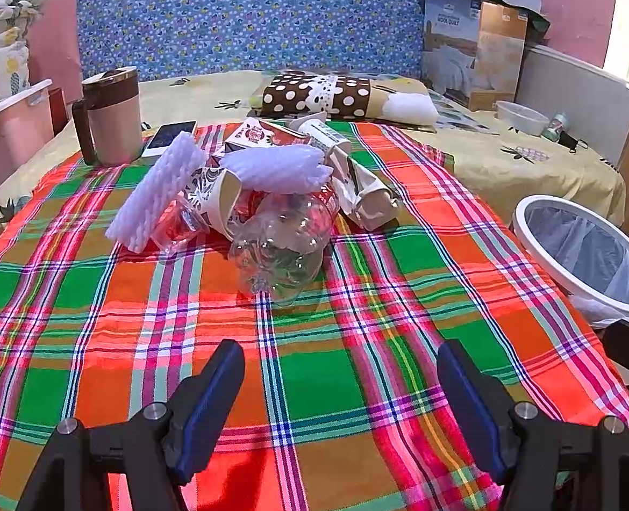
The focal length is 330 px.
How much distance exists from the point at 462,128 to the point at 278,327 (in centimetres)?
96.5

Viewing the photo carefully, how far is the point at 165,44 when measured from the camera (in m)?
1.129

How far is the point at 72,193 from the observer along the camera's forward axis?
0.341 metres

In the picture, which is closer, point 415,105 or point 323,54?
point 415,105

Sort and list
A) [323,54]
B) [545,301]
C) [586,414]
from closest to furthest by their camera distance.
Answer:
[586,414]
[545,301]
[323,54]

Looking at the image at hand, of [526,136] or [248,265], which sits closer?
[248,265]

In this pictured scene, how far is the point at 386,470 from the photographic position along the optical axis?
13.9 centimetres

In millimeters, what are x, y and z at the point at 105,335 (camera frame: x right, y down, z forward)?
(-149, 55, 196)

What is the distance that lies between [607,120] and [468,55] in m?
0.622

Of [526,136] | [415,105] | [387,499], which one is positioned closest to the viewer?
[387,499]

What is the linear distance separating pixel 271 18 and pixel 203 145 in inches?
44.50

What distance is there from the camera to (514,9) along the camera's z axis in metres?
0.882

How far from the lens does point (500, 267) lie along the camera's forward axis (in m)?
0.273

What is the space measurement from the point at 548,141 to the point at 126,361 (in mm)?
1363

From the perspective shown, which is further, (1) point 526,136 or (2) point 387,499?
(1) point 526,136

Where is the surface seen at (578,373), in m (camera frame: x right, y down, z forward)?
(0.195, 0.089, 0.177)

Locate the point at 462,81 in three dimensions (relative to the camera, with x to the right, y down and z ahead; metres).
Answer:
(0.608, -0.741, 1.161)

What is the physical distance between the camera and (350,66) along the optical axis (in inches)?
54.61

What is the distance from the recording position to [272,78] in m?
0.884

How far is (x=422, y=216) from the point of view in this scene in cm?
32.9

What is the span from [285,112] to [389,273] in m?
0.695

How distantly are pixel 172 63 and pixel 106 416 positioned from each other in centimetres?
149.9

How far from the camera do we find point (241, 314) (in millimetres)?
223
